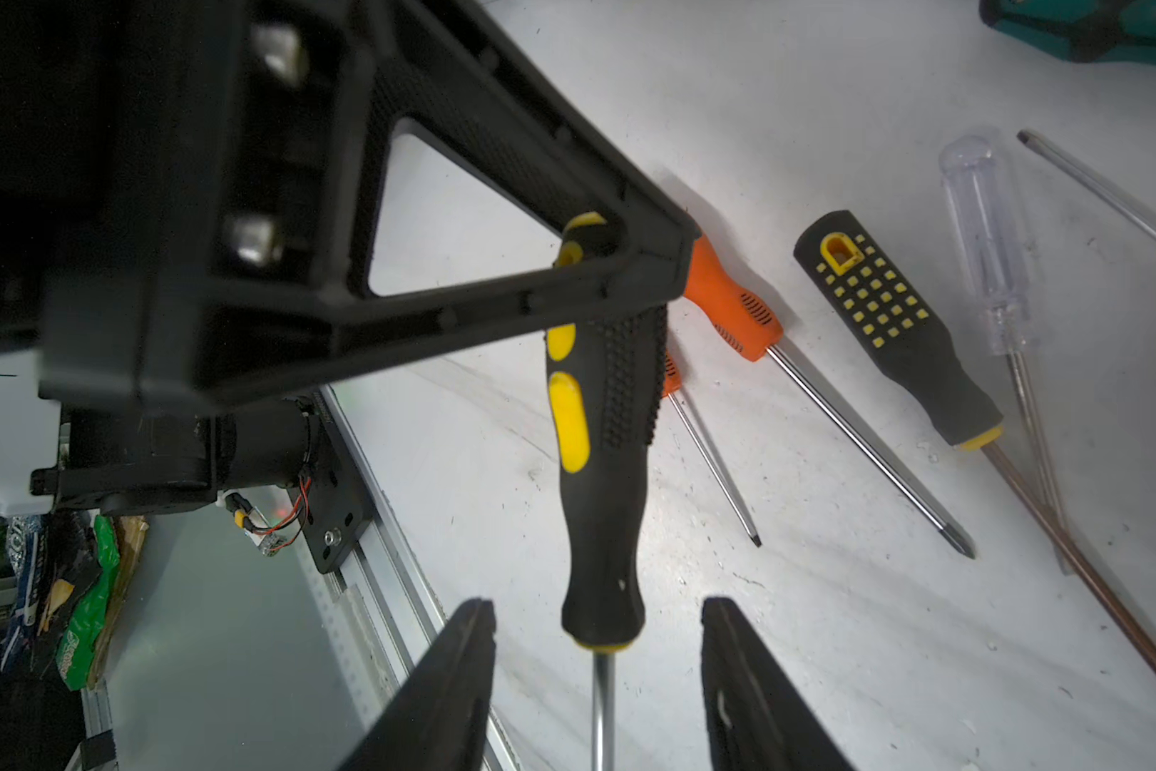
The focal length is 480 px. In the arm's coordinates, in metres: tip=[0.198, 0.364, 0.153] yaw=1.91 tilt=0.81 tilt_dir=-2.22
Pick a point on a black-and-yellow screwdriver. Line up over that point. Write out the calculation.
Black-and-yellow screwdriver: pixel (605, 456)
Going straight down, the gripper lands at: (607, 618)
Error right in the picture ≈ 0.002 m
Error up in the picture ≈ 0.030 m
Picture right, in the arm's axes = (cos(yaw), sin(yaw)) = (cos(1.91), sin(1.91)) = (-0.333, 0.943)
Picture up, in the arm's axes = (-sin(yaw), cos(yaw)) = (-0.943, -0.333)
Move = error right × picture right + error up × picture up = 0.002 × (-0.333, 0.943) + 0.030 × (-0.943, -0.333) = (-0.029, -0.008) m
New position = tip + move = (0.198, 0.364) + (-0.029, -0.008) = (0.169, 0.356) m
Length of the move = √((-0.029)² + (-0.008)²) = 0.030 m
Lined up before moving (within 0.02 m)? 0.030 ≥ 0.02, so no
